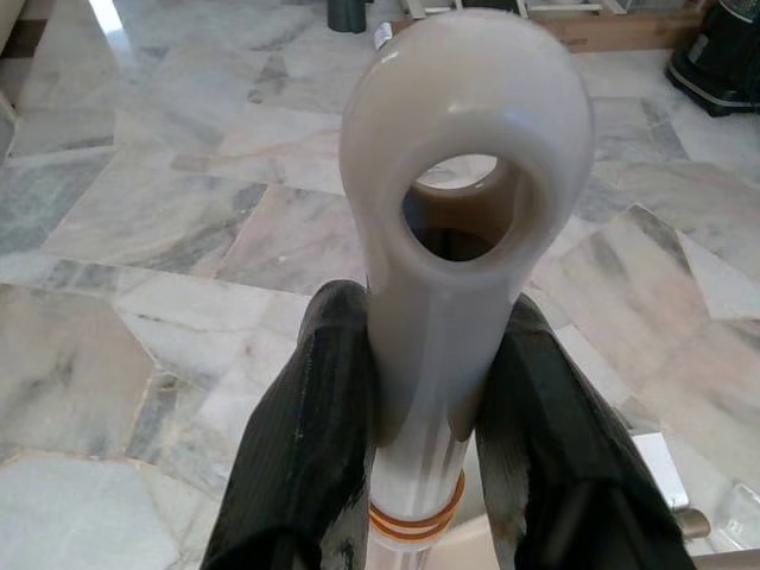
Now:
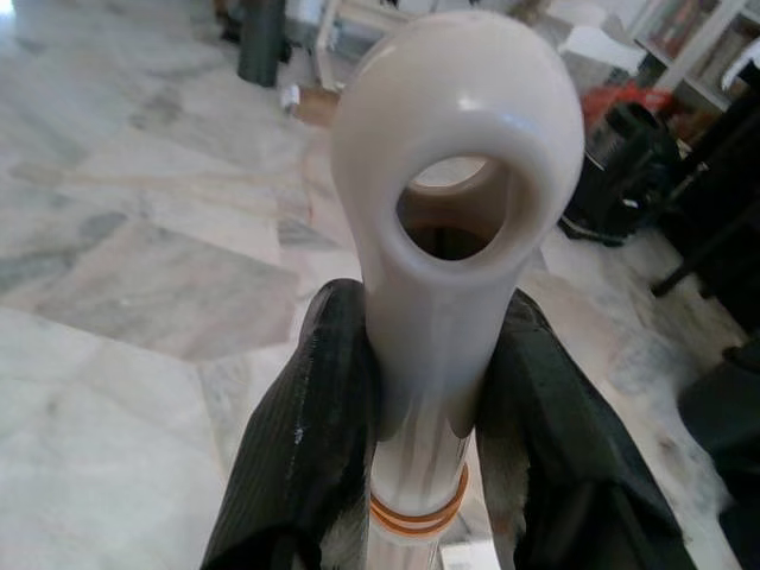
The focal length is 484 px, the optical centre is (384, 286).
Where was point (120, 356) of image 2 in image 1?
[289, 304]
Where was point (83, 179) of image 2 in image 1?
[225, 159]
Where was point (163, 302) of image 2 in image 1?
[312, 253]
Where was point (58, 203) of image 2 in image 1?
[211, 184]
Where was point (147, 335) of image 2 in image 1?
[306, 283]
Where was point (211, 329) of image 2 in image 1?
[358, 270]
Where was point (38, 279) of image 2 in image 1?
[213, 250]
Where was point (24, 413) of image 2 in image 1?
[230, 358]
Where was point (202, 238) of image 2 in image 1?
[332, 190]
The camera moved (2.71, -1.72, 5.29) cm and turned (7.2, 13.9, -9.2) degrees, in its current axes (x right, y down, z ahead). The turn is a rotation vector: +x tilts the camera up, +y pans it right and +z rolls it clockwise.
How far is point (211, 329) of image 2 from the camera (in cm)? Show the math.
Match in image 1: (358, 270)
Lens distortion: small
With the camera's turn undone = (358, 270) rotated by (-7.2, -13.9, 9.2) degrees = (234, 318)
Parallax in x = 234 - 211 = 23 px
Pixels from centre = 234 - 384 = -150 px
Depth = (focal length · move right - pixels from centre · move ahead) / parallax = (484 · 2.71 - (-150) · 5.29) / 23 = (1311.64 - (-793.5)) / 23 = 2105.14 / 23 = 91.5 cm
